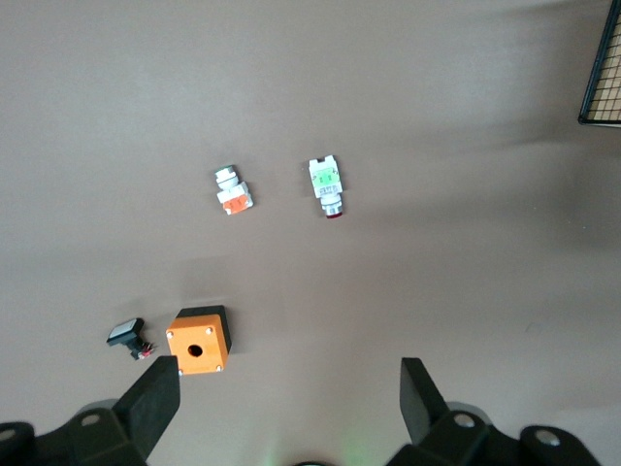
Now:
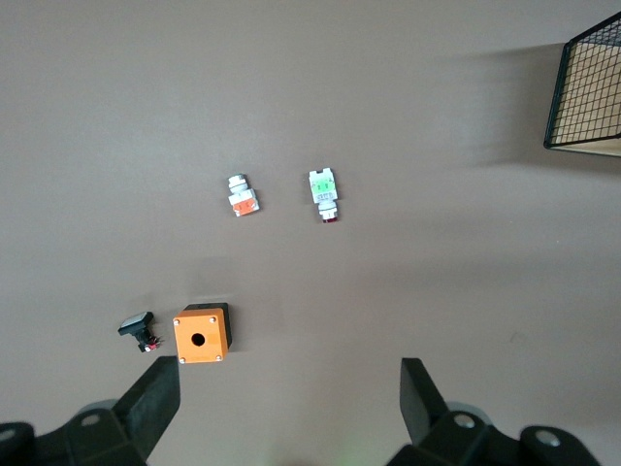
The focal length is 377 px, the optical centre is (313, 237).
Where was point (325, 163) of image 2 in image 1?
[327, 149]
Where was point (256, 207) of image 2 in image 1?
[250, 203]
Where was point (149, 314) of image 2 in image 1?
[139, 320]
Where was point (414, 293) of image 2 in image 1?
[427, 287]
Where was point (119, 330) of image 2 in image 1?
[108, 341]
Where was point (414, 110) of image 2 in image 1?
[431, 82]
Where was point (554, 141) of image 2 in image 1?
[592, 116]
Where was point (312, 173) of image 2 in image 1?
[313, 162]
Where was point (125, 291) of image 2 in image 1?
[110, 298]
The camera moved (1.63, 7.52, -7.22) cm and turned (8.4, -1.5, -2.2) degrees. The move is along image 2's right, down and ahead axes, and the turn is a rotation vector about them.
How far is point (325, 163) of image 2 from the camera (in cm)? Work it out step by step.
Same point in image 1: (327, 149)
Lens distortion: small
With the camera's turn undone = (327, 149) rotated by (-8.4, 1.5, 2.2) degrees = (339, 206)
Parallax in y = 206 - 163 = 43 px
Pixels from centre = 206 - 237 = -31 px
Depth = (focal length * move down - pixels from centre * move ahead) / parallax = (377 * 7.52 - (-31) * (-7.22)) / 43 = (2835.04 - 223.82) / 43 = 2611.22 / 43 = 60.7 cm
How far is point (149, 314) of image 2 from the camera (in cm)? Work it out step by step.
Same point in image 1: (139, 320)
Lens distortion: small
With the camera's turn undone = (139, 320) rotated by (-8.4, 1.5, 2.2) degrees = (139, 372)
Parallax in y = 372 - 314 = 58 px
Pixels from centre = 372 - 237 = 135 px
Depth = (focal length * move down - pixels from centre * move ahead) / parallax = (377 * 7.52 - 135 * (-7.22)) / 58 = (2835.04 - (-974.7)) / 58 = 3809.74 / 58 = 65.7 cm
